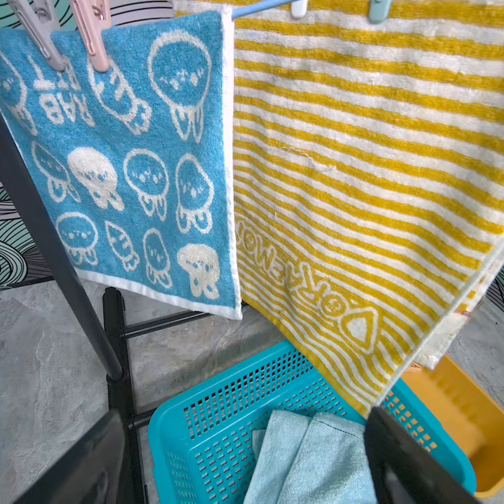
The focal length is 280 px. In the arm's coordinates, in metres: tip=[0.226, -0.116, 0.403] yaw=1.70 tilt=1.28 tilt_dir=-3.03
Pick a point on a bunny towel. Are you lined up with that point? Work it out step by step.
Bunny towel: pixel (129, 153)
Going straight down, the gripper lands: below the picture
Offset right in the picture ≈ -0.101 m
Offset up in the picture ≈ 0.208 m
Picture right, in the arm's axes = (cos(yaw), sin(yaw)) = (cos(1.70), sin(1.70)) = (-0.129, 0.992)
Picture up, in the arm's axes = (-sin(yaw), cos(yaw)) = (-0.992, -0.129)
Move = offset right × picture right + offset up × picture up = -0.101 × (-0.129, 0.992) + 0.208 × (-0.992, -0.129) = (-0.193, -0.127) m
New position = tip + move = (0.226, -0.116) + (-0.193, -0.127) = (0.033, -0.243) m
Distance to move = √((-0.193)² + (-0.127)²) = 0.231 m
Lined up (within 0.02 m)? 0.231 ≥ 0.02, so no
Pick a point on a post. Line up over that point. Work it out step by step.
Post: pixel (16, 174)
Going straight down, the gripper lands: below the picture
Offset right in the picture ≈ -0.189 m
Offset up in the picture ≈ 0.182 m
Picture right, in the arm's axes = (cos(yaw), sin(yaw)) = (cos(1.70), sin(1.70)) = (-0.129, 0.992)
Picture up, in the arm's axes = (-sin(yaw), cos(yaw)) = (-0.992, -0.129)
Move = offset right × picture right + offset up × picture up = -0.189 × (-0.129, 0.992) + 0.182 × (-0.992, -0.129) = (-0.156, -0.211) m
New position = tip + move = (0.226, -0.116) + (-0.156, -0.211) = (0.070, -0.327) m
Distance to move = √((-0.156)² + (-0.211)²) = 0.262 m
Lined up to begin with (within 0.02 m)? 0.262 ≥ 0.02, so no
